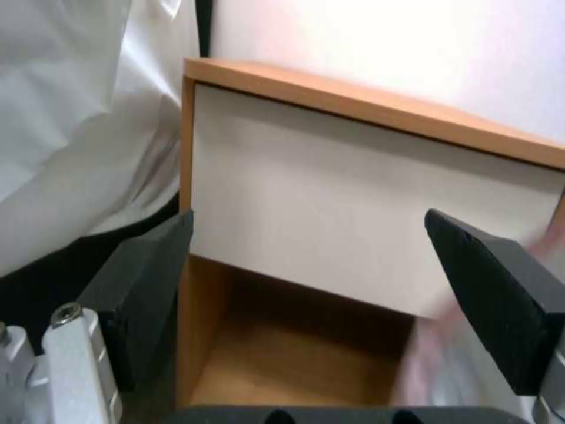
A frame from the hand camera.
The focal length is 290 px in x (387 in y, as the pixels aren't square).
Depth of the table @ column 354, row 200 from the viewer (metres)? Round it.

0.29 m

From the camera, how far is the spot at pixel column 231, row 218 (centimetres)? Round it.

32 cm

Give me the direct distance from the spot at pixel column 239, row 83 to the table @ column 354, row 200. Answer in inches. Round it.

5 in

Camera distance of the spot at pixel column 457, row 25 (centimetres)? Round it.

53 cm

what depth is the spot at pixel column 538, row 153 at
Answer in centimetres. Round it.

24 cm

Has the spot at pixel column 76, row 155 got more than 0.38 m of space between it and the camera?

no

